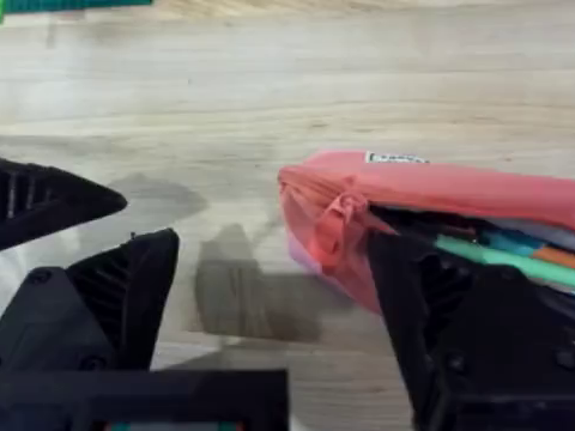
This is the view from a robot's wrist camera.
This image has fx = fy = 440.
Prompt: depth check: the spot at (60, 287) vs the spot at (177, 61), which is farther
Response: spot at (177, 61)

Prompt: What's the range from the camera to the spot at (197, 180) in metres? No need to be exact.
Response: 0.31

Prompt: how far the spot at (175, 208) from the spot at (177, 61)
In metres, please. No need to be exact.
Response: 0.11

